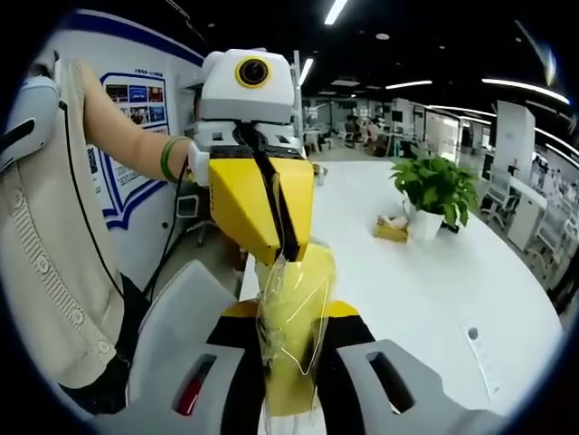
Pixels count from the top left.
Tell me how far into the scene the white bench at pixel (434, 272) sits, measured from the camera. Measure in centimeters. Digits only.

46.8

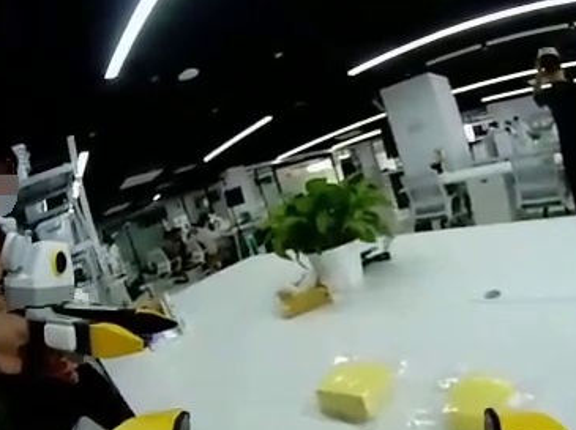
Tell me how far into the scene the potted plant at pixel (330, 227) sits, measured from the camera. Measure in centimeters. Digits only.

84.5

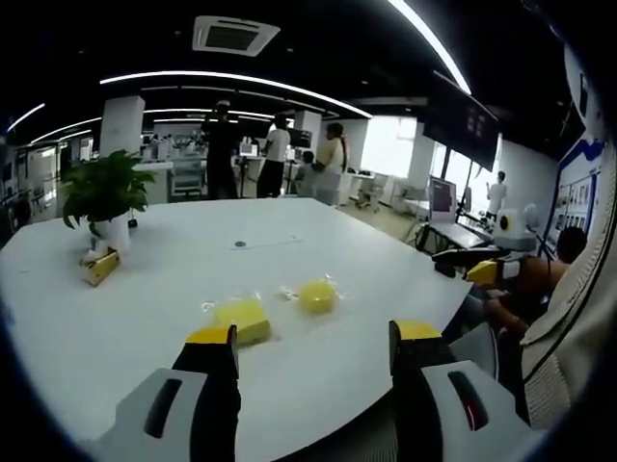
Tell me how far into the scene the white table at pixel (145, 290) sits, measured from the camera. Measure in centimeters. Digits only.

35.9

